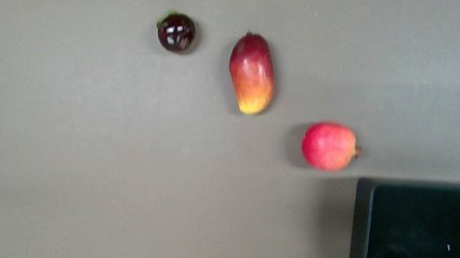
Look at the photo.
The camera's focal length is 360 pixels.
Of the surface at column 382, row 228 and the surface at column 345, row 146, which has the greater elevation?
It's the surface at column 345, row 146.
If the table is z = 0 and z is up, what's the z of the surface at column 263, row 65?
Its height is 0.053 m.
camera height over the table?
It's 0.616 m up.
